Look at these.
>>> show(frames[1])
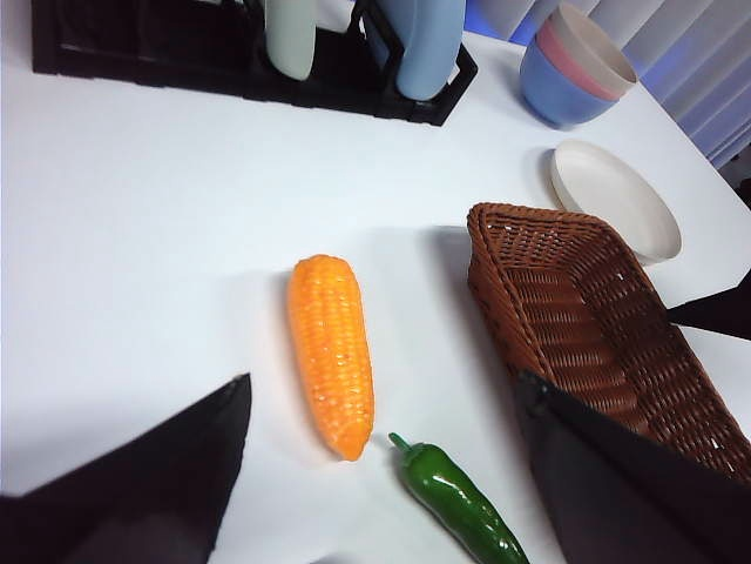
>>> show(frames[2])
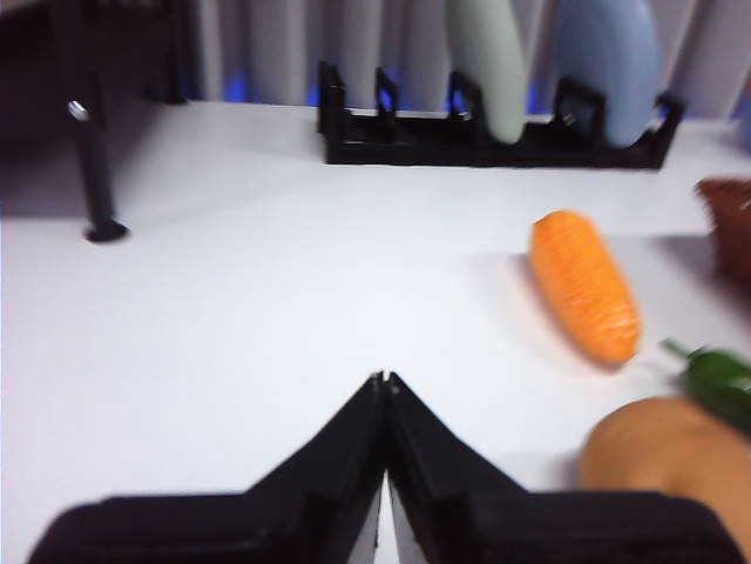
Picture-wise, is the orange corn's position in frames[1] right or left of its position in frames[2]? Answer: Left
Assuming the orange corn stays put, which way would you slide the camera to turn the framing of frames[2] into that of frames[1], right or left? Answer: Right
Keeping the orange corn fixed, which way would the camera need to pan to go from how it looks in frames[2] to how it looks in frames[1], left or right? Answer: Right
